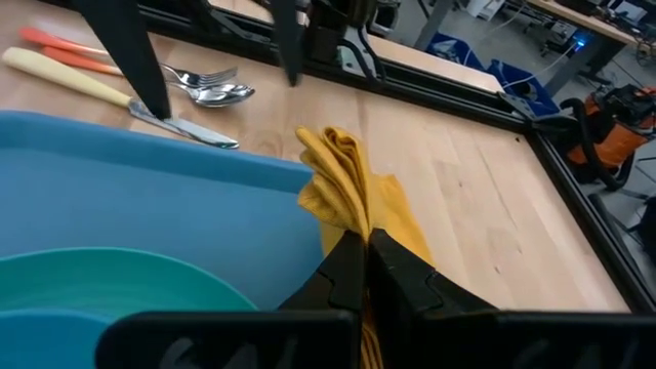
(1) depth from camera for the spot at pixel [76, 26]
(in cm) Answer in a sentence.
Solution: I'd say 35.6 centimetres.
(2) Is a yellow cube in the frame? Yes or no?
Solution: no
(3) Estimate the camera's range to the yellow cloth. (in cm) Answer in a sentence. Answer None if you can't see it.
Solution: It's 10.4 centimetres away.
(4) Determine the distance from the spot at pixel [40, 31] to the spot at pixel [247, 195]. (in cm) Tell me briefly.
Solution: ~26.7 centimetres
